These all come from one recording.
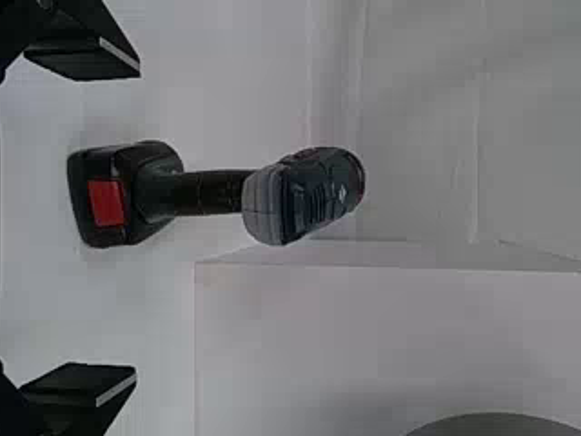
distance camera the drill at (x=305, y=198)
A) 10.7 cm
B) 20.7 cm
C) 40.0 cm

B

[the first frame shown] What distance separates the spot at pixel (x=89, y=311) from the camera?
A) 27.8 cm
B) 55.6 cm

A

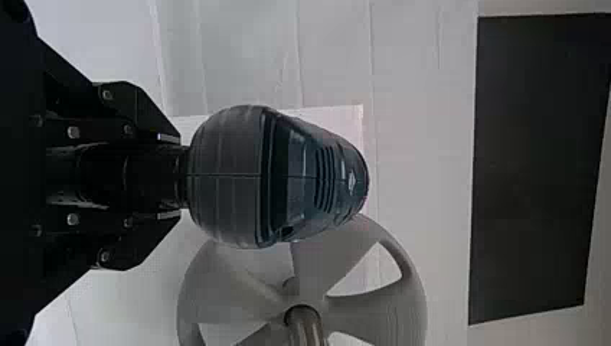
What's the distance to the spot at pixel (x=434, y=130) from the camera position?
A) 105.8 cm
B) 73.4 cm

A

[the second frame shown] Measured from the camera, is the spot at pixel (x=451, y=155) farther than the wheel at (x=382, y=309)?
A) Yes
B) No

A

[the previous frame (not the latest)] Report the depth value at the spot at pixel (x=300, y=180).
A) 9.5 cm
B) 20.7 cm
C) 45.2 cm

B

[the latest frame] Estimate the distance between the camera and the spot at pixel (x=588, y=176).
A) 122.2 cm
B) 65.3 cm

A

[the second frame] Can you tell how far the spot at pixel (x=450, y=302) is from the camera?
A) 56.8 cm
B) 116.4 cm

B

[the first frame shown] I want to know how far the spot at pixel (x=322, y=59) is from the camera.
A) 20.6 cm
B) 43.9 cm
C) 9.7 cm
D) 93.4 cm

D

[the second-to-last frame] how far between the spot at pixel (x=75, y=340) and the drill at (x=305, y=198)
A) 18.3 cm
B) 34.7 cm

A

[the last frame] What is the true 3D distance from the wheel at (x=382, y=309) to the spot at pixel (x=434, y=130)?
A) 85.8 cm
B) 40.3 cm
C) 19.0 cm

A

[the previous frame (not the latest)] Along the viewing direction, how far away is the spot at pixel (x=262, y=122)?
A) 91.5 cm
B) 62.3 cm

B

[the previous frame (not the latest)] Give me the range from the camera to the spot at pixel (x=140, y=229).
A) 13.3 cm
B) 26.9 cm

B

